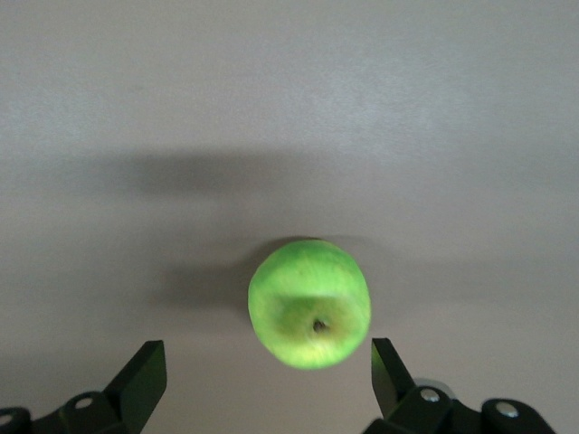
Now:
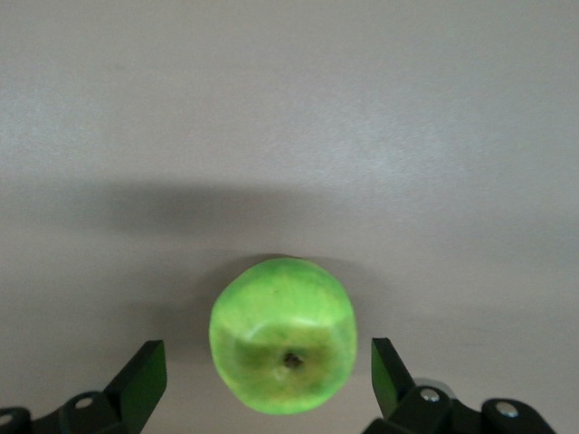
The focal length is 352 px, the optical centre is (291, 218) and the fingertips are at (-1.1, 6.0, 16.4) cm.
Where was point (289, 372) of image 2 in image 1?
[317, 335]
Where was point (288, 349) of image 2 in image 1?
[315, 317]
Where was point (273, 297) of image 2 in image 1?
[299, 278]
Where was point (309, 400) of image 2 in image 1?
[336, 355]
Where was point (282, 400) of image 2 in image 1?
[314, 357]
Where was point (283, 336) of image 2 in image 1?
[310, 308]
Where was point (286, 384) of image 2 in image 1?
[316, 345]
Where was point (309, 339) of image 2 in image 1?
[331, 308]
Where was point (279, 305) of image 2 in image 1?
[304, 283]
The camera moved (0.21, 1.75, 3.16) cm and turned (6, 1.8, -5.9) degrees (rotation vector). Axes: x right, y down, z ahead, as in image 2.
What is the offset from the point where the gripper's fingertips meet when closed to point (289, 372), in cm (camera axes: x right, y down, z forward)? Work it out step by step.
Same point in image 1: (317, 335)
Lens distortion: small
With the camera's turn undone = (317, 335) rotated by (-6, -1.8, 5.9) degrees = (292, 379)
Shift in y = 379 - 372 = 7 px, too small to triangulate
Estimated depth ~ 16.1 cm
Right of the camera = (x - centre x) * depth / focal length = (289 - 291) * 16.1 / 352 = -0.1 cm
Down from the camera = (y - centre y) * depth / focal length = (372 - 218) * 16.1 / 352 = 7.0 cm
From the fingertips = (right, down, depth) - fingertips = (-0.1, 7.0, 16.1) - (-1.1, 6.0, 16.4) = (1.0, 1.0, -0.3) cm
Between the fingers? maybe
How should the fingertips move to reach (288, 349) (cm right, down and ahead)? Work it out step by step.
Same point in image 1: (315, 317)
Lens distortion: small
With the camera's turn undone = (315, 317) rotated by (-6, -1.8, 5.9) degrees = (292, 359)
Shift in y = 359 - 349 = 10 px
Pixels from centre = 359 - 218 = 141 px
Depth = (focal length * move down - pixels from centre * move ahead) / shift = (352 * 1.75 - 141 * 3.16) / 10 = (616 - 445.56) / 10 = 170.44 / 10 = 17.0 cm
Right of the camera = (x - centre x) * depth / focal length = (288 - 291) * 17.0 / 352 = -0.1 cm
Down from the camera = (y - centre y) * depth / focal length = (349 - 218) * 17.0 / 352 = 6.3 cm
From the fingertips = (right, down, depth) - fingertips = (-0.1, 6.3, 17.0) - (-1.1, 6.0, 16.4) = (1.0, 0.3, 0.6) cm
Between the fingers? maybe
